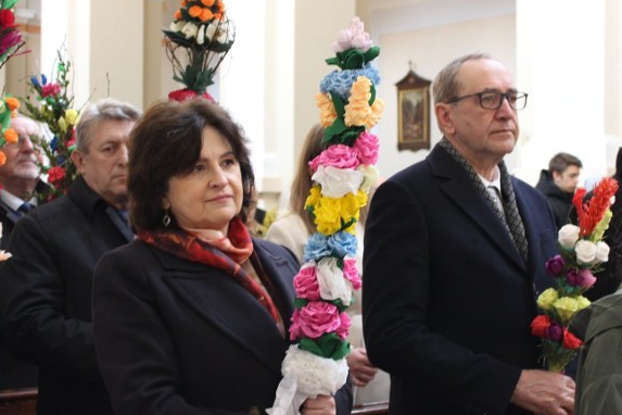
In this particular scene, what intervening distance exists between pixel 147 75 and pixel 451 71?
11.3m

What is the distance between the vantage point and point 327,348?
8.05ft

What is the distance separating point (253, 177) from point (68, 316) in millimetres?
1119

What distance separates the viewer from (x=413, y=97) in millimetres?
16690

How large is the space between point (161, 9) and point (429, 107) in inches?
172

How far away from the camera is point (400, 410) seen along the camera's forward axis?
3107 millimetres

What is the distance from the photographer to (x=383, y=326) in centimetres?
296

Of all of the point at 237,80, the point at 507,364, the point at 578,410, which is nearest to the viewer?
the point at 578,410

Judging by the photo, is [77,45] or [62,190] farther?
[77,45]

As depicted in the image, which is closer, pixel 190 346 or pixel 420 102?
pixel 190 346

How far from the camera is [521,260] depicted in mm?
3046

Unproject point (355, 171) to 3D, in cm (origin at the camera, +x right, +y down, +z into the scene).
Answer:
(10, -8, 249)

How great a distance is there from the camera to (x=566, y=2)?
6.76 meters

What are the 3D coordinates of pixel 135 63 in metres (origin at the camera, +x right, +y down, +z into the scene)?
(-1.97, -1.62, 12.61)

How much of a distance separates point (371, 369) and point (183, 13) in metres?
1.36

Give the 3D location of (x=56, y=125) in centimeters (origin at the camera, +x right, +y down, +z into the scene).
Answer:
(-111, -36, 492)

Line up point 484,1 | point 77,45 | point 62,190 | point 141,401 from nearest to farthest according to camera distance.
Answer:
1. point 141,401
2. point 62,190
3. point 77,45
4. point 484,1

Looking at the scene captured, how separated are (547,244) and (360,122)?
3.00 feet

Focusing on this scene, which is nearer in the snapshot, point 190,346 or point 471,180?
point 190,346

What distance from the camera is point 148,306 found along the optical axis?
2.44 meters

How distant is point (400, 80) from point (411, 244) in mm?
14195

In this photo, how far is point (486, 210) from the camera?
10.0ft

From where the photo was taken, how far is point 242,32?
9471mm
